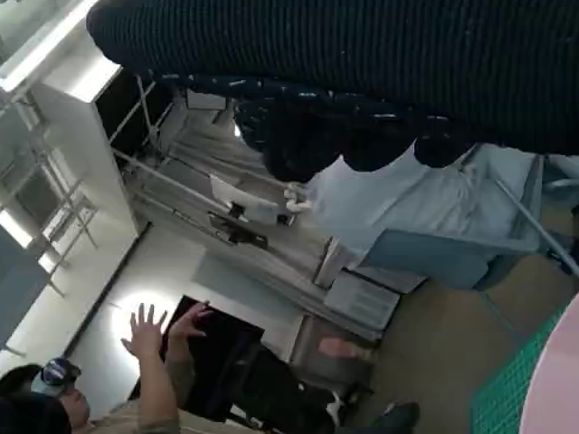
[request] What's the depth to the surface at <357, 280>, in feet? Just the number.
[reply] 12.5
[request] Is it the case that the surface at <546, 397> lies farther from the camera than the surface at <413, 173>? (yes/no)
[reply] No
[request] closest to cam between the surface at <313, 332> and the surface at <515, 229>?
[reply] surface at <515, 229>
